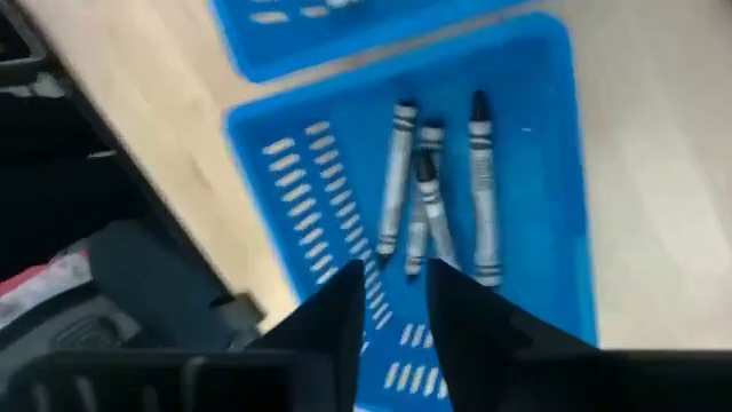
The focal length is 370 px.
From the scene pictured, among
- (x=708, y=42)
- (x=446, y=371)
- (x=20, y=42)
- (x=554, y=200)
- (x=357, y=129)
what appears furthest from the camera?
(x=20, y=42)

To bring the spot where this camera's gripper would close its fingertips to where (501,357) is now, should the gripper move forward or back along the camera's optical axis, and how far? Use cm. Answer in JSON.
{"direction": "back", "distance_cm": 4.8}

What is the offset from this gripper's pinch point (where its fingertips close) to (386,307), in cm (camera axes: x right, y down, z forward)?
(0.3, 3.6, 9.8)

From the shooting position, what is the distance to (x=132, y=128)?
25.6cm

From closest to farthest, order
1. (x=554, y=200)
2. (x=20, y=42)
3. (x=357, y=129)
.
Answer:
(x=554, y=200) → (x=357, y=129) → (x=20, y=42)

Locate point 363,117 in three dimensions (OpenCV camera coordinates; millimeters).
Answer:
(0, -42, 171)

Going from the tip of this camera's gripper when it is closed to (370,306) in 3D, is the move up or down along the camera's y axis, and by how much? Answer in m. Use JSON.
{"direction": "down", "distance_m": 0.033}

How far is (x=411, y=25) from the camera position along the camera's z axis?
0.091 m

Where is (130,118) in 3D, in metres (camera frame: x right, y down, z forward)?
(-0.158, -0.062, 0.251)

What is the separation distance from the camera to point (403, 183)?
0.563 feet

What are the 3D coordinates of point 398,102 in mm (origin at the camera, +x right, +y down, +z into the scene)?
(15, -45, 158)

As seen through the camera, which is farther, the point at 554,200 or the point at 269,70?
the point at 554,200

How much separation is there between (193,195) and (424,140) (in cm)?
17.5

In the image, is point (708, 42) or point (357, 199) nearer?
point (708, 42)

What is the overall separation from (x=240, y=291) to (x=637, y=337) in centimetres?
25.0

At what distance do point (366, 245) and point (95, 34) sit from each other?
214mm

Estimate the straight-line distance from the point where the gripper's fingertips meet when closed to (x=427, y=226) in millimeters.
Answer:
71

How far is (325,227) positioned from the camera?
173 mm

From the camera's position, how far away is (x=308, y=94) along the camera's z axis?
11.5 cm

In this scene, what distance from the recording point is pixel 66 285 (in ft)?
2.987

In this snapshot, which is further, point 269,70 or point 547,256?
point 547,256

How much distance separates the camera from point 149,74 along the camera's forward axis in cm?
22.4

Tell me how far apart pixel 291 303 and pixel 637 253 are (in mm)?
205

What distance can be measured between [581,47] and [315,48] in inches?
3.53

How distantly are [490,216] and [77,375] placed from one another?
0.148 metres

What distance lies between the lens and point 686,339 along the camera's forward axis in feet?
0.498

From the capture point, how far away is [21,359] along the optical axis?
78.6 cm
